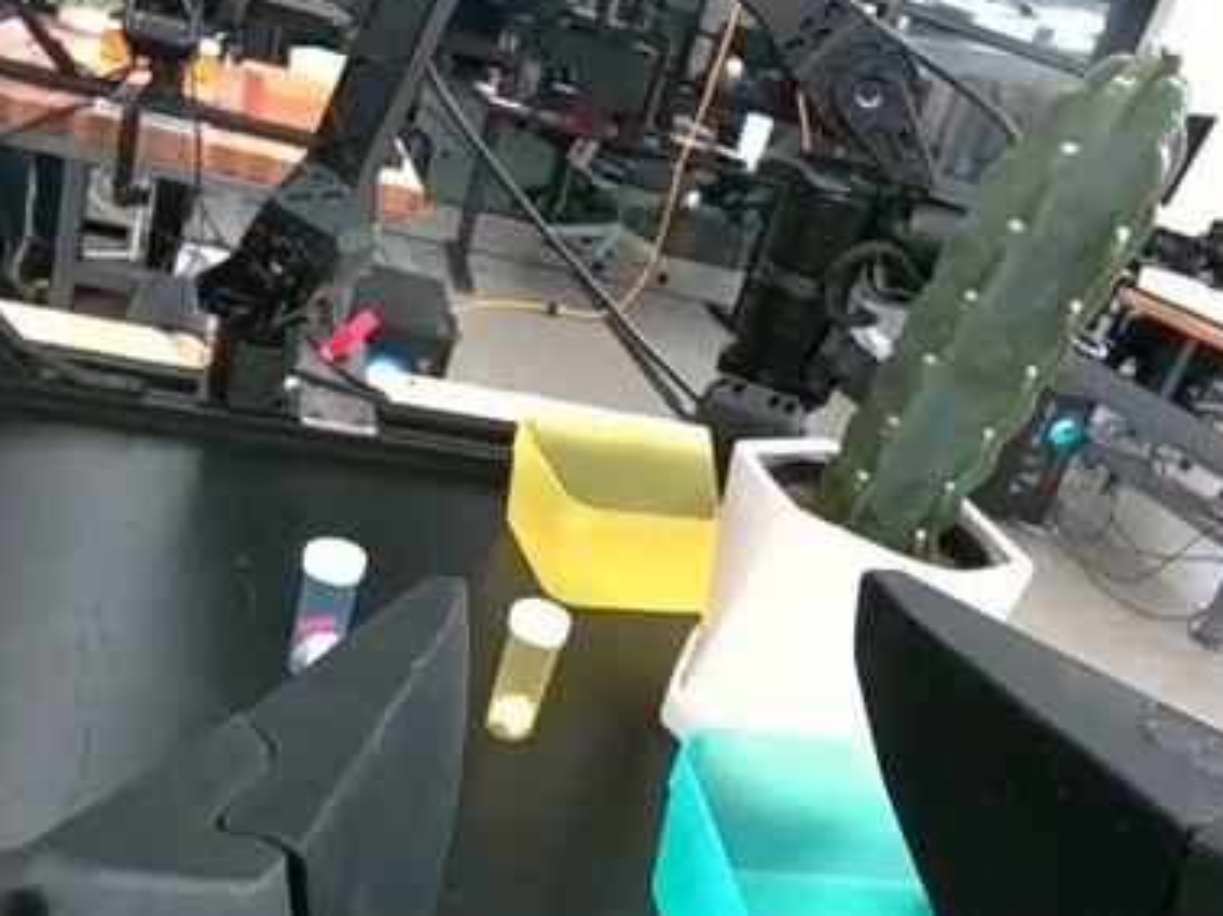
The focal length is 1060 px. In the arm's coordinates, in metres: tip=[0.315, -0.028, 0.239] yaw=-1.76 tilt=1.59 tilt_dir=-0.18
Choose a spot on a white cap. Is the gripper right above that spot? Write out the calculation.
White cap: pixel (538, 619)
Going straight down, the gripper lands: below the image
Gap right in the image ≈ 0.017 m
Gap up in the image ≈ 0.311 m
Image right, in the arm's axes = (cos(yaw), sin(yaw)) = (cos(-1.76), sin(-1.76)) = (-0.188, -0.982)
Image up, in the arm's axes = (-sin(yaw), cos(yaw)) = (0.982, -0.188)
Move = gap right × image right + gap up × image up = 0.017 × (-0.188, -0.982) + 0.311 × (0.982, -0.188) = (0.302, -0.075) m
New position = tip + move = (0.315, -0.028) + (0.302, -0.075) = (0.617, -0.103) m
Distance to move = √(0.302² + (-0.075)²) = 0.311 m
Lined up (within 0.02 m)? 0.311 ≥ 0.02, so no
